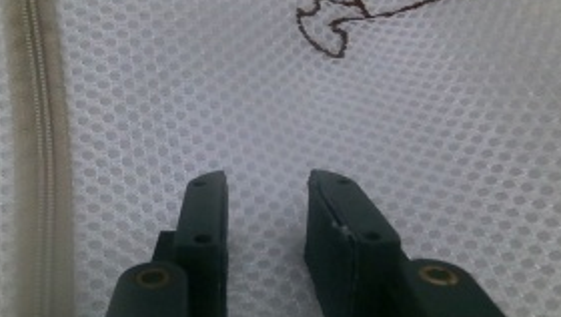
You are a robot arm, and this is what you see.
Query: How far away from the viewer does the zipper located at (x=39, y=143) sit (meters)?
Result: 0.115 meters.
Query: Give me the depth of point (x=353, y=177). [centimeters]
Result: 12.8 centimeters.
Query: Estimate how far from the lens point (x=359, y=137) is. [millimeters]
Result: 137 millimeters.
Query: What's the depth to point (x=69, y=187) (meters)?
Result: 0.108 meters.
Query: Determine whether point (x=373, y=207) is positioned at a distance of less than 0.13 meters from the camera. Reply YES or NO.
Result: YES.
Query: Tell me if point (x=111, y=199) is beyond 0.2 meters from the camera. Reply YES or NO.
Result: NO.
